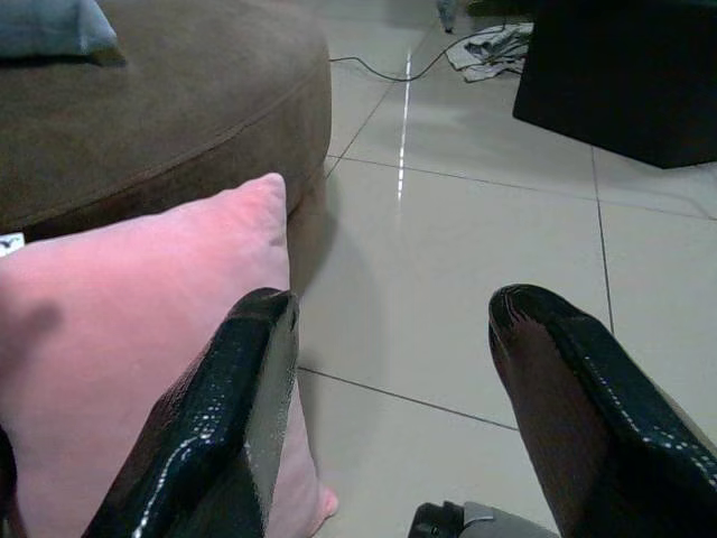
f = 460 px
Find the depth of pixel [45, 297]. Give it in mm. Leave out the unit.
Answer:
256
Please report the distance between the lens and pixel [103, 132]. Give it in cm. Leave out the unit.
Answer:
35.2
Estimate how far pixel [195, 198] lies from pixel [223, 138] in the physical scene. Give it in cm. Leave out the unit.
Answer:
6.3
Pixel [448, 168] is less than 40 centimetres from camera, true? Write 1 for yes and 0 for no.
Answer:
0
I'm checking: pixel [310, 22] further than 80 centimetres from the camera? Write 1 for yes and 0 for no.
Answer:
0
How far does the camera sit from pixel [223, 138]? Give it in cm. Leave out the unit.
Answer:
43.2
